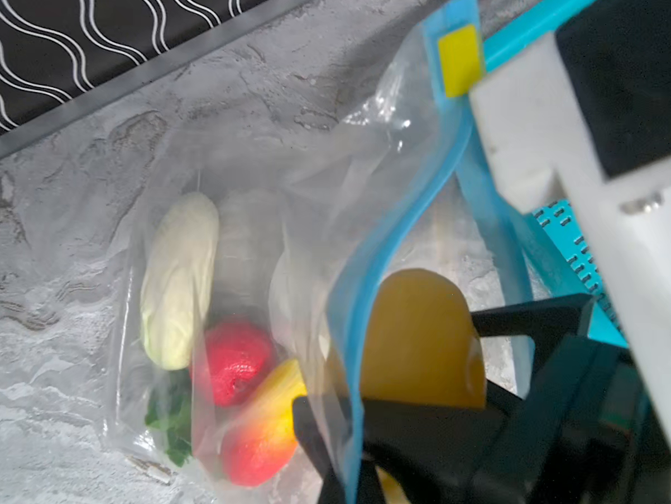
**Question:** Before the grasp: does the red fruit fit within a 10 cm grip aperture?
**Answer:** yes

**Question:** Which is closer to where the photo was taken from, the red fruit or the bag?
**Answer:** the red fruit

